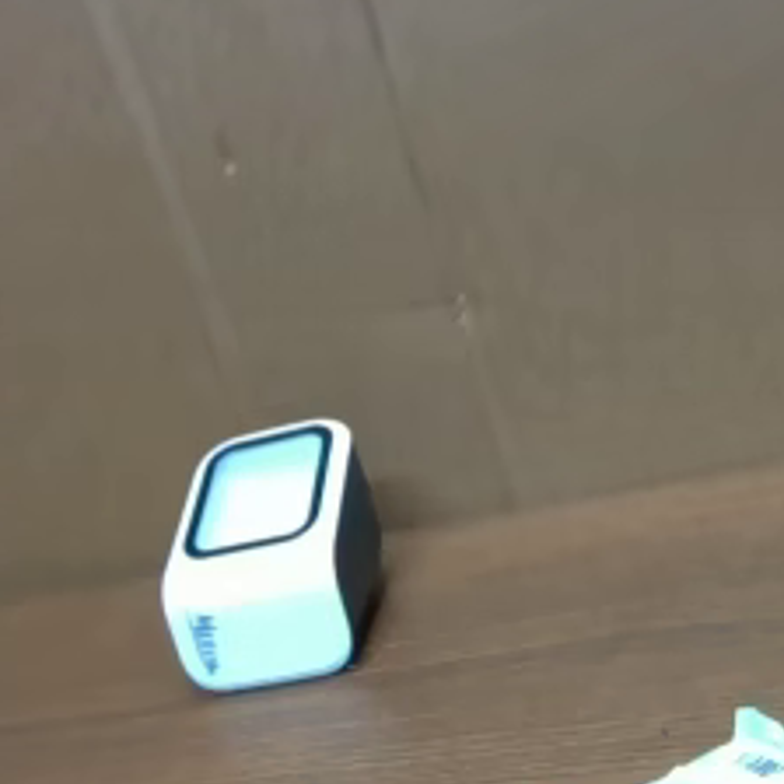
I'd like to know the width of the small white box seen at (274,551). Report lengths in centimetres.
10.8 centimetres.
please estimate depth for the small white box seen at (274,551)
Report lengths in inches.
20.9 inches.
